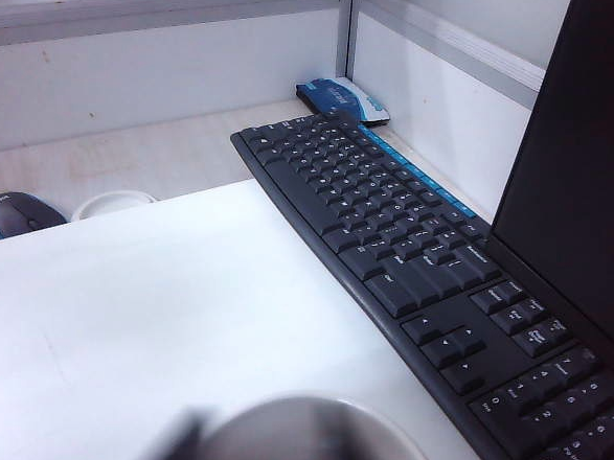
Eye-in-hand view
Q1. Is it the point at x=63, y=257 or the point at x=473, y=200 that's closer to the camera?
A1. the point at x=63, y=257

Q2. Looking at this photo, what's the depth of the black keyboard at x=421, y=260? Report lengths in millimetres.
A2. 356 millimeters

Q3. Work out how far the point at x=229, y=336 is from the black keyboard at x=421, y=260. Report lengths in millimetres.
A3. 150 millimeters

